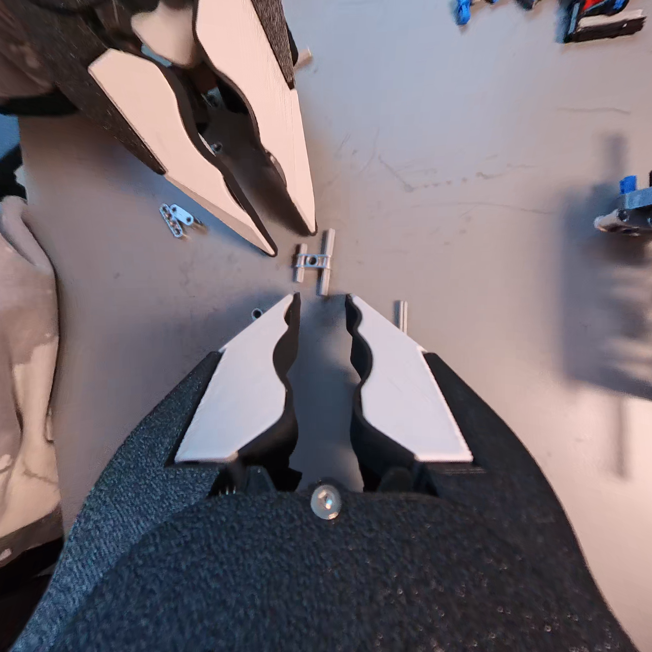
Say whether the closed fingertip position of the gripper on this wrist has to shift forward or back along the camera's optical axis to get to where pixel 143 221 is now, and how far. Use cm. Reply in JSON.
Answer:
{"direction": "forward", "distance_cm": 5.8}

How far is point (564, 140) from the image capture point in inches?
5.28

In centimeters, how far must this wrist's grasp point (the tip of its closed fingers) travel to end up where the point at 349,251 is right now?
3.4

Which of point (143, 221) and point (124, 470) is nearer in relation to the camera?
point (124, 470)

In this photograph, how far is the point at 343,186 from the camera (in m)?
0.166

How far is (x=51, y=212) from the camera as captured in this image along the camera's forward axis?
242 millimetres

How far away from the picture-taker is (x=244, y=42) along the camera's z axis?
109 mm

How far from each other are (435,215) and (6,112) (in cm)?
42.3

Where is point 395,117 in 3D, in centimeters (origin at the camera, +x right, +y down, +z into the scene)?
(4.1, -12.2, 16.0)

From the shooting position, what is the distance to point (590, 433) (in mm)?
121

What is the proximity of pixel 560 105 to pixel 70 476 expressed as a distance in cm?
38.8

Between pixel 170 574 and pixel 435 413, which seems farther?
pixel 435 413

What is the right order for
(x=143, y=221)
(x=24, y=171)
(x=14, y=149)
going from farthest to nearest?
(x=14, y=149)
(x=24, y=171)
(x=143, y=221)

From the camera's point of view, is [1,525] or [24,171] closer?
[1,525]

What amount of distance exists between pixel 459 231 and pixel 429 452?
12.2cm

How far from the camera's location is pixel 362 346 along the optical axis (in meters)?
0.101

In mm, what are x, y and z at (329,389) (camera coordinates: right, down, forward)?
(2, 36, 157)

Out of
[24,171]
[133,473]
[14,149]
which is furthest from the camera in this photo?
[14,149]

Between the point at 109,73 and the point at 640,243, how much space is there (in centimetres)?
23.5

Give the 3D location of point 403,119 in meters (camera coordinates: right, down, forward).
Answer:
(0.045, -0.120, 0.159)

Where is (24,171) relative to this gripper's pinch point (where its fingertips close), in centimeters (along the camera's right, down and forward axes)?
(-28.5, -13.2, 10.7)

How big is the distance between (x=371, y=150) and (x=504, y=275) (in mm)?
104

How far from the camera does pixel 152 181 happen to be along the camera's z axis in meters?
0.211

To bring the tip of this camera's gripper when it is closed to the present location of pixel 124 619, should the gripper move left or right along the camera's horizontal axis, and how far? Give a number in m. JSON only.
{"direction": "left", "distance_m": 0.029}

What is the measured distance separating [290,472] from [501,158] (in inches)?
8.07

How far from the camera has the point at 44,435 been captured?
219mm

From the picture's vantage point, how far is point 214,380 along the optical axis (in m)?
0.084
